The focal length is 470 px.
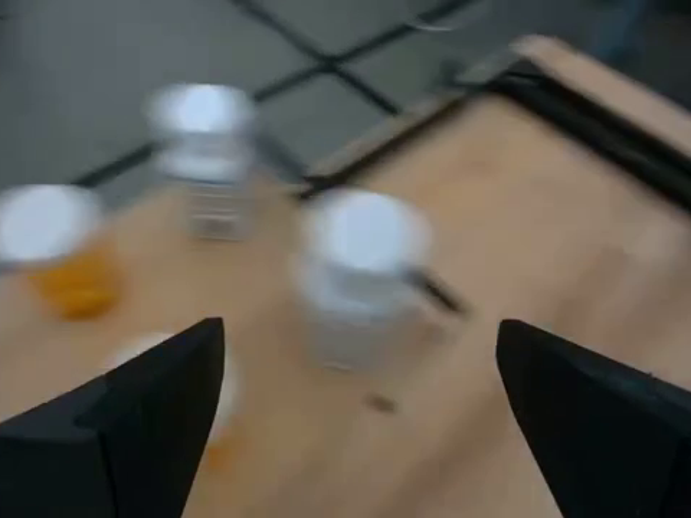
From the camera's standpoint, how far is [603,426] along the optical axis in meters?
0.075

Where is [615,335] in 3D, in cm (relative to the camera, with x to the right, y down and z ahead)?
(26.1, 7.5, 45.9)

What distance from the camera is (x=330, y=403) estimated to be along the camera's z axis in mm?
241

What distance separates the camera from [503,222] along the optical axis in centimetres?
52.3

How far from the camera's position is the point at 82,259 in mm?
215

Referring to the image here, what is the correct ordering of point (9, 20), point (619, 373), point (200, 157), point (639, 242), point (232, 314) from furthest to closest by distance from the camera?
1. point (9, 20)
2. point (639, 242)
3. point (232, 314)
4. point (200, 157)
5. point (619, 373)

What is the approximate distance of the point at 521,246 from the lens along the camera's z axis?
506mm

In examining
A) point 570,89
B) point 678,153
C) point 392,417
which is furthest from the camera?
point 570,89

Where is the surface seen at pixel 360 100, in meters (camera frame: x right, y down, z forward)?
(0.060, -0.662, 1.950)

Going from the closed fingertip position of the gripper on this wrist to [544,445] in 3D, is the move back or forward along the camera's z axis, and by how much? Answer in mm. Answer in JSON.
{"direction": "back", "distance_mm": 19}

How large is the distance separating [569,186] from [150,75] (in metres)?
1.830

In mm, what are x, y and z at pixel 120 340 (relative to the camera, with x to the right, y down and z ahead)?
(-123, 44, 247)

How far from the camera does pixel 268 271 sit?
0.925ft

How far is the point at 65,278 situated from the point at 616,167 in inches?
24.44

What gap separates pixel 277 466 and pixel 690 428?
0.193 m

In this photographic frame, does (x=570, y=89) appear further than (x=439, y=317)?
Yes

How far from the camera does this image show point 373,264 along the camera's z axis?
0.595 feet

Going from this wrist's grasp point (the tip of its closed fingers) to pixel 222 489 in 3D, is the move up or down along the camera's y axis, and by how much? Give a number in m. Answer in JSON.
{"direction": "down", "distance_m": 0.087}

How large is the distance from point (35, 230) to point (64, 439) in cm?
18.7

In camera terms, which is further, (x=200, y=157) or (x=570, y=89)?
(x=570, y=89)

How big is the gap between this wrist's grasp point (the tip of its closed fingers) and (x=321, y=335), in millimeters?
122

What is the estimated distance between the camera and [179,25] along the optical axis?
211.1 centimetres

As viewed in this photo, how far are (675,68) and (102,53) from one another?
8.665ft

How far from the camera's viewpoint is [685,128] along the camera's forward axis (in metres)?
0.647

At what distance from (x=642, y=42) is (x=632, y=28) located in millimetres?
130

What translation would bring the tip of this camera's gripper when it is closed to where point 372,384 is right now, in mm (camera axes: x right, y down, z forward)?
(8, 47, 139)

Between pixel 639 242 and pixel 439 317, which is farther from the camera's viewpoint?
pixel 639 242
